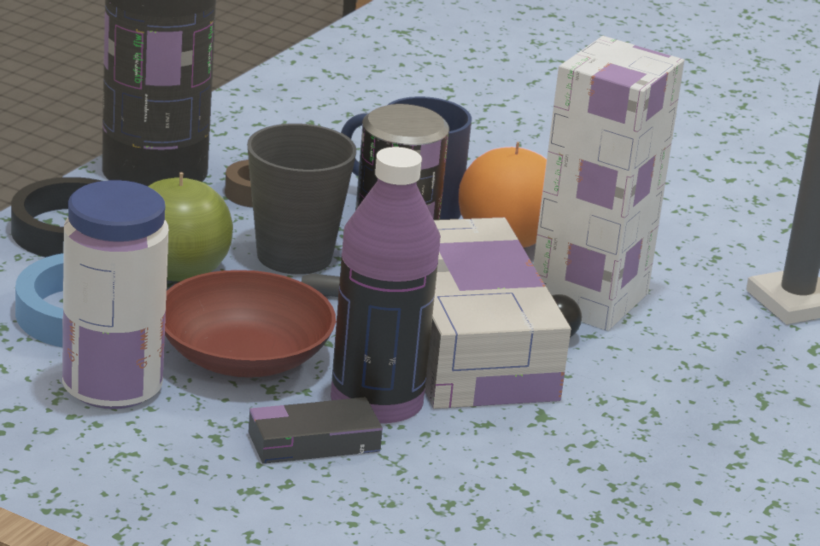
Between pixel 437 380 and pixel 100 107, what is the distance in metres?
2.259

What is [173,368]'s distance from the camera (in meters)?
1.593

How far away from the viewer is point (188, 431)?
1524 mm

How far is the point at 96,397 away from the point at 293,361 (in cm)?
13.9

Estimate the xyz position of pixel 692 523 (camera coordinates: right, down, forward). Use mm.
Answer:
(186, 165, 1478)

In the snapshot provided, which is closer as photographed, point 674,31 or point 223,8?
point 674,31

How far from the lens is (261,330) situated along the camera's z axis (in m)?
1.642

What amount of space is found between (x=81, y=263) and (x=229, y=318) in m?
0.187

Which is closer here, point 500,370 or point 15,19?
point 500,370

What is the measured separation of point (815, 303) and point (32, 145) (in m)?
2.085

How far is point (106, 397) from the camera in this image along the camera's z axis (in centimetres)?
152.8

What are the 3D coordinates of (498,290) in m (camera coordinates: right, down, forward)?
(0.063, 0.013, 1.607)

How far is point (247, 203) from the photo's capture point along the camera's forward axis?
5.965 ft

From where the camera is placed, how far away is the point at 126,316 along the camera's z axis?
59.04 inches

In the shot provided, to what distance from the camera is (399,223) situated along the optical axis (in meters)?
1.489

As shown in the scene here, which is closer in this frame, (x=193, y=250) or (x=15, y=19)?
(x=193, y=250)

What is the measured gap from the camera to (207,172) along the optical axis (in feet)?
6.129
